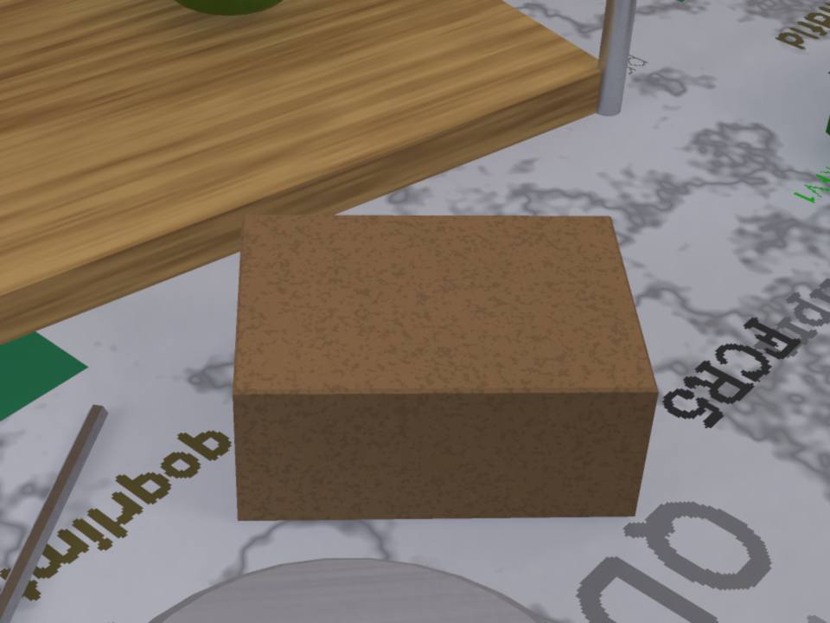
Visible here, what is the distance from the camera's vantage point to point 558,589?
35.2 cm

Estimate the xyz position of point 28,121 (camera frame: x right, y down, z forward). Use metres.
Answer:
(-0.118, -0.058, 0.469)

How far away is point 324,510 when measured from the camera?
0.363 meters

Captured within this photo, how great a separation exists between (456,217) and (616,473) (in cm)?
7.9

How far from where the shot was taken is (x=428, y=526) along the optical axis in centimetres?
36.6

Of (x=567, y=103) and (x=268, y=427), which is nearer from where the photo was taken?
(x=268, y=427)

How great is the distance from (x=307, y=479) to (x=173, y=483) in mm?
38

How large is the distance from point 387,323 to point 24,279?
0.110m

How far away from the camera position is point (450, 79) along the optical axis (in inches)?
19.71

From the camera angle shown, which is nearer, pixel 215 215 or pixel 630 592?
pixel 630 592

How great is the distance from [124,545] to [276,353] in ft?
0.191

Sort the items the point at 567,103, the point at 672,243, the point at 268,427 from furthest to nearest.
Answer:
the point at 567,103 → the point at 672,243 → the point at 268,427

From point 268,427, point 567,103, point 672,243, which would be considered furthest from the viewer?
point 567,103

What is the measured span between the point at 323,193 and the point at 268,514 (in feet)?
0.414

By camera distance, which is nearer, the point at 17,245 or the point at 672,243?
the point at 17,245

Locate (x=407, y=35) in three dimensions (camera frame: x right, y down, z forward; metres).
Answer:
(-0.002, -0.094, 0.523)

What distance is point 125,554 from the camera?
355 millimetres

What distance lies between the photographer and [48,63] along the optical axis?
49.7 centimetres

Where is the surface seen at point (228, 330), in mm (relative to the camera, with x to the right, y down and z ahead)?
(-51, 5, 420)

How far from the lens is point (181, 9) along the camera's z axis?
1.739 ft

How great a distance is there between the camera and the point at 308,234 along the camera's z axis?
385mm

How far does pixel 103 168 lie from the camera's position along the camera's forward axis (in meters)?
0.451

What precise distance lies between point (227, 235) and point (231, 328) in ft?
0.112
